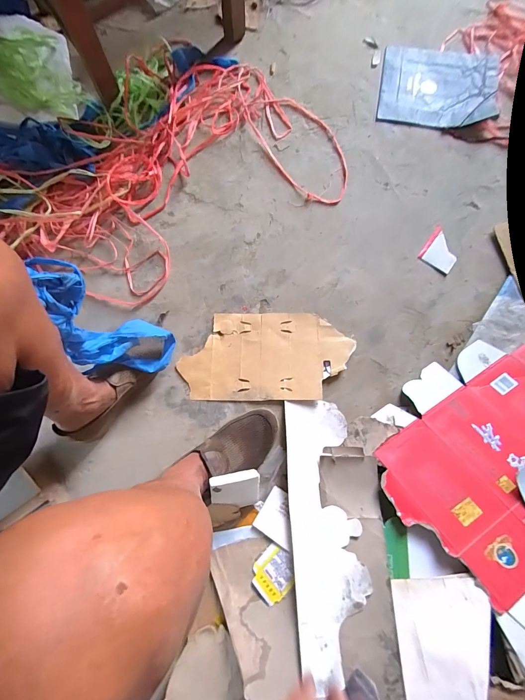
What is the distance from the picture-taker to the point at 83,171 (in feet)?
2.544

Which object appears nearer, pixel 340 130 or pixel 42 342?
pixel 42 342

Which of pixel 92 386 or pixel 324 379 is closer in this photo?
pixel 92 386

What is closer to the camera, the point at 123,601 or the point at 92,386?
the point at 123,601

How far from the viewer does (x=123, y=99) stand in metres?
0.817

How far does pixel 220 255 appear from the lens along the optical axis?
2.438 feet

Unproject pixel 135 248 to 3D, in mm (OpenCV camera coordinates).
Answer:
(-303, -243, 757)

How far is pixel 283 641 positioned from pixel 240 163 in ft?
3.249

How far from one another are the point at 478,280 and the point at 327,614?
0.755 metres

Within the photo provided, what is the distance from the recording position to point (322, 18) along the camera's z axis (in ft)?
3.114

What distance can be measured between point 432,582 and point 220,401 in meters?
0.474

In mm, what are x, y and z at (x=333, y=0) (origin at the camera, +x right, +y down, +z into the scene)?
(219, -1077, 978)

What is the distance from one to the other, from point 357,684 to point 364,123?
115.8 cm

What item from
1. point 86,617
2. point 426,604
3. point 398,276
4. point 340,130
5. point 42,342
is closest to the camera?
point 86,617

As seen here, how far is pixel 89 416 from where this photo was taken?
1.824ft

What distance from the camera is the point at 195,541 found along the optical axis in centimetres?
19.1

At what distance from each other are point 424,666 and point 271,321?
613mm

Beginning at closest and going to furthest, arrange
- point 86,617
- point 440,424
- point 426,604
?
point 86,617
point 426,604
point 440,424

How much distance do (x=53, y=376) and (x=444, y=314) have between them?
0.762 meters

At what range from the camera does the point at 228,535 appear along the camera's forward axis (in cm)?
60.1

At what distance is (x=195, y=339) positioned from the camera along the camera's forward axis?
0.700 metres

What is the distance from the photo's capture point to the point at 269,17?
3.123 ft

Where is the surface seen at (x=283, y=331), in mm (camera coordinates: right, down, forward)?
(46, -41, 701)
